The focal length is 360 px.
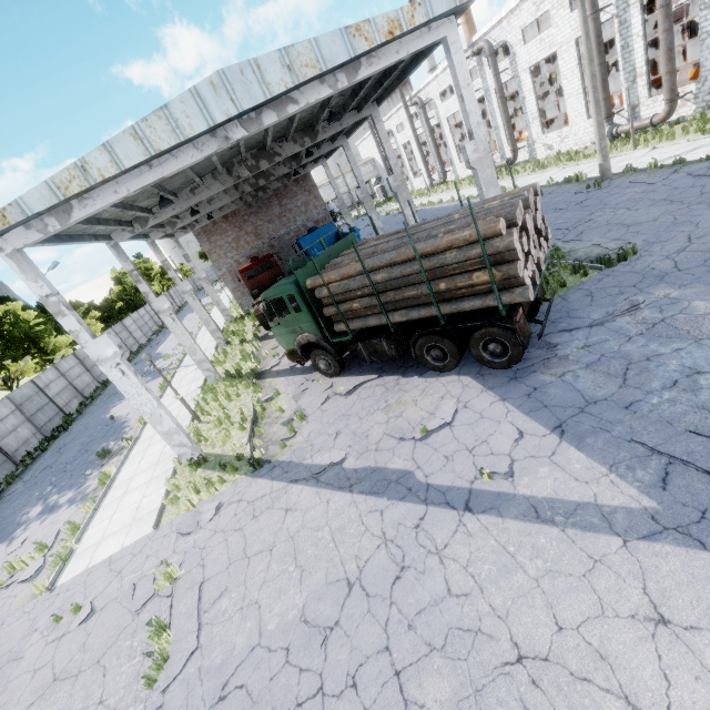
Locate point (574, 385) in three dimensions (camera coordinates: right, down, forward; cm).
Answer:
(455, 63, 738)

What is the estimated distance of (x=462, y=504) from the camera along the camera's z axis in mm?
6203

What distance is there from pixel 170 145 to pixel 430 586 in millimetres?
10857

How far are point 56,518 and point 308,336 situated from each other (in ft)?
37.9

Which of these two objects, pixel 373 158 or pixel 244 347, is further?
pixel 373 158

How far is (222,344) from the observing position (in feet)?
77.8

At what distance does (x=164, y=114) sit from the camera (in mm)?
8516

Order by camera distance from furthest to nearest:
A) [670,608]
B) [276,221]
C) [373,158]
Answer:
[373,158], [276,221], [670,608]

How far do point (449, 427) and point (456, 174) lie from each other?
45224 mm

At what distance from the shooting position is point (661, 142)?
19391 mm

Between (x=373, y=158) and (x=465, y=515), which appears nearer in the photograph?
(x=465, y=515)

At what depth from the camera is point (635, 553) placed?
4535mm

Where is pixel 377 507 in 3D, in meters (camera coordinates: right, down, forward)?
(0.45, 2.99, 6.95)

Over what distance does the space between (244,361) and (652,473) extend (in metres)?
16.9

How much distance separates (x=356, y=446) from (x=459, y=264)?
4.93 metres

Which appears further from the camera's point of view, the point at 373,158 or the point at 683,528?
the point at 373,158

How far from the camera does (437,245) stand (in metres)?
7.56

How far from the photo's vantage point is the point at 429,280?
839 cm

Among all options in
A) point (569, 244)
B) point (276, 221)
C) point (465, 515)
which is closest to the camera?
point (465, 515)

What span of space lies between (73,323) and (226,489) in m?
6.21

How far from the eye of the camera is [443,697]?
13.7ft

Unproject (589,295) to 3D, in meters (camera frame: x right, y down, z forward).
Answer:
(6.56, -1.66, 9.92)

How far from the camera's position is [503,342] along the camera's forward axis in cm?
860
